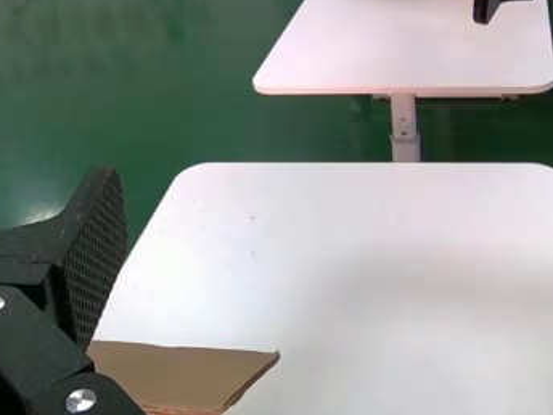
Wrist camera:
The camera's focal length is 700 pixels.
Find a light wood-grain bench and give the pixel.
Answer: no light wood-grain bench in view
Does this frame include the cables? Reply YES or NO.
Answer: NO
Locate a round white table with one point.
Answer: can't see any round white table
distance from camera to the bare table at (x=368, y=291)? No need to be exact.
Answer: 0.8 m
